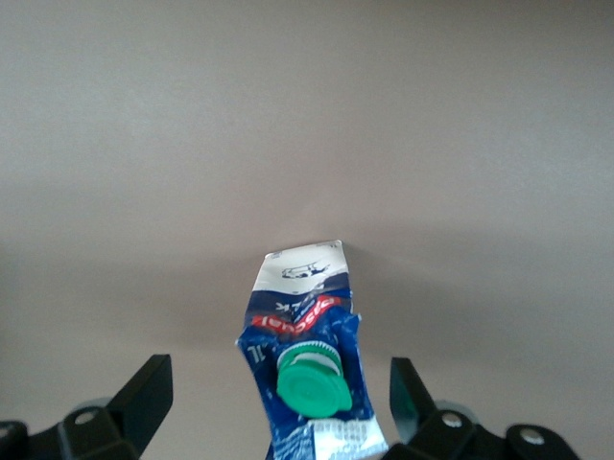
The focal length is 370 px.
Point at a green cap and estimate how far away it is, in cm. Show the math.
Location: (312, 385)
Opposite edges: (300, 343), (320, 417)
Size in pixels = sqrt((320 - 300)^2 + (417 - 343)^2) = 77 px
Actual size: about 3.5 cm
Distance = focal length * actual size / size in pixels = 370 * 3.5 / 77 = 16.8 cm
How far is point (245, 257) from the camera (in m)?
0.365
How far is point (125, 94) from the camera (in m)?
0.340
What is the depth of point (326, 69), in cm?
33.4
